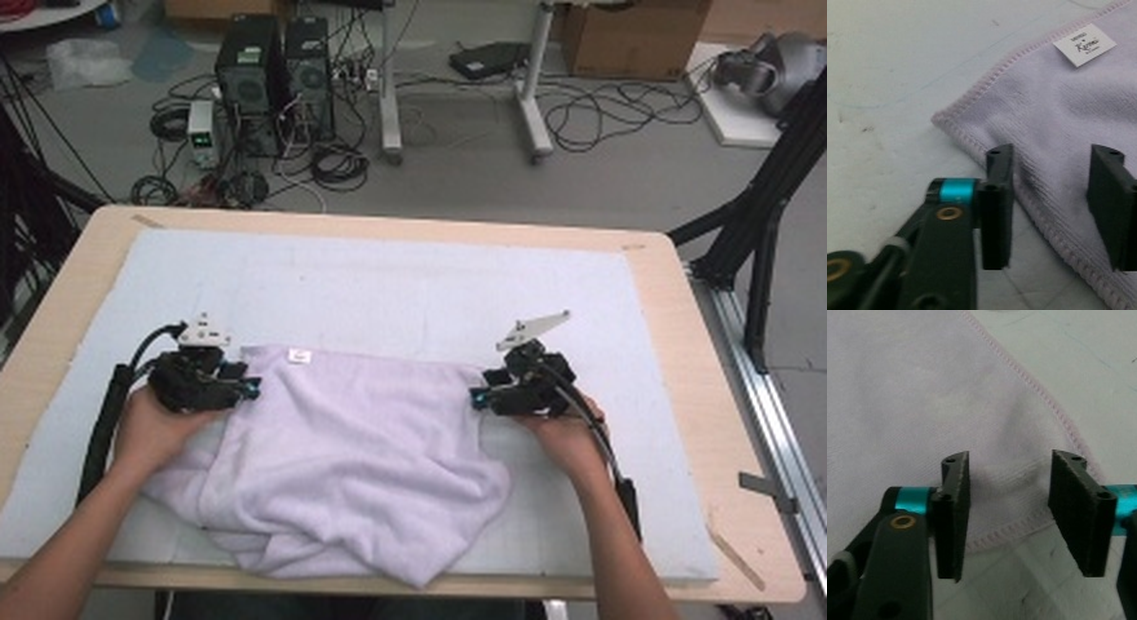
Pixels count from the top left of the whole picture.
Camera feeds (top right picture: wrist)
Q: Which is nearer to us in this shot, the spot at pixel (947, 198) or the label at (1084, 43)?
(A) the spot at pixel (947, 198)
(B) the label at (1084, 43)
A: A
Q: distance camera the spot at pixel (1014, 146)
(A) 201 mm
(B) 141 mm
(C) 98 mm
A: C
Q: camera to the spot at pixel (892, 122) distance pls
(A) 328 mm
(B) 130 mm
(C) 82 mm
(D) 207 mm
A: B
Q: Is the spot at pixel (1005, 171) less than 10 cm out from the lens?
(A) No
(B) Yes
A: B
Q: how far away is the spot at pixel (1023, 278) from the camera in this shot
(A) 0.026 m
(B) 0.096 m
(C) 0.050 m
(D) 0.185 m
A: B
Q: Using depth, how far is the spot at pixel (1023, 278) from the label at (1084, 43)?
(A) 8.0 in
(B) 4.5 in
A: B
